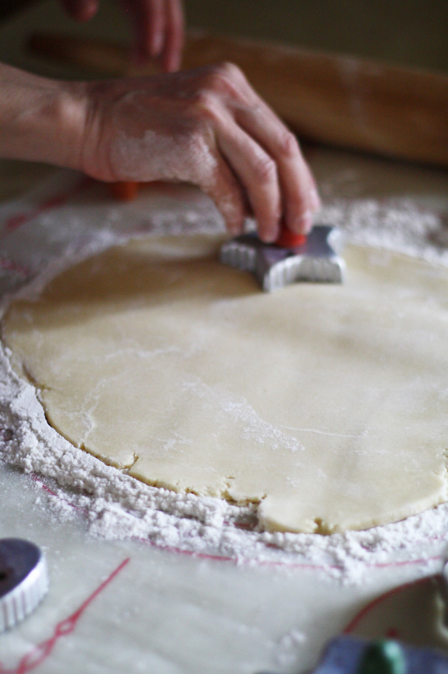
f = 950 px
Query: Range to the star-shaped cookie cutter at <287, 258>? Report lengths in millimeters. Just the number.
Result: 538
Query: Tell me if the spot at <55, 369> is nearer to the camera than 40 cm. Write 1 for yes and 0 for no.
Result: 0
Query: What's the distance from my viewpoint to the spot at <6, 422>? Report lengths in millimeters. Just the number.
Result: 467
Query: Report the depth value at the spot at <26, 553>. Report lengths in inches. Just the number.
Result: 15.4
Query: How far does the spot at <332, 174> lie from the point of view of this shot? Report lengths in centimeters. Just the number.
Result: 69.6
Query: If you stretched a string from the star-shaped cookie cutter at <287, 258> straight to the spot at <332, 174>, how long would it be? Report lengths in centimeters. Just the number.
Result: 18.0
